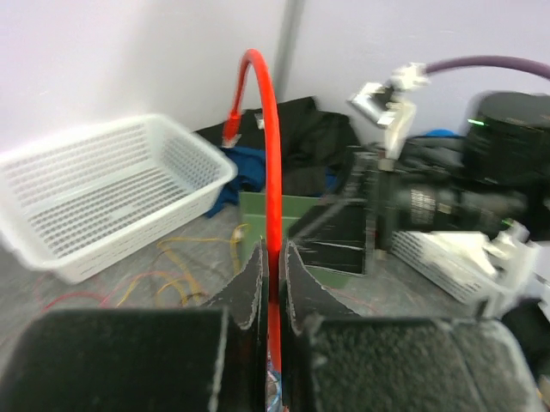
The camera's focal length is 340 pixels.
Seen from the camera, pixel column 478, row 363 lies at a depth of 31mm.
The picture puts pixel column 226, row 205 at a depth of 708mm.
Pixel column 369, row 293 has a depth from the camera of 613mm.
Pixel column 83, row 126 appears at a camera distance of 617mm.
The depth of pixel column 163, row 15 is 615mm.
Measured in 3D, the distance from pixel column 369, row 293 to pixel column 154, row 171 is 507mm.
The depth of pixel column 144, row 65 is 643mm.
